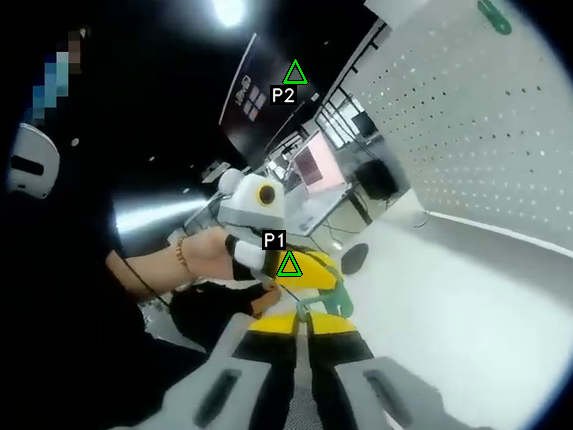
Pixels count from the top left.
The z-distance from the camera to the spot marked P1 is 149 mm.
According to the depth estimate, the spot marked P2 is 463 mm from the camera.
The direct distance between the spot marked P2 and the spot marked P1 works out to 565 mm.
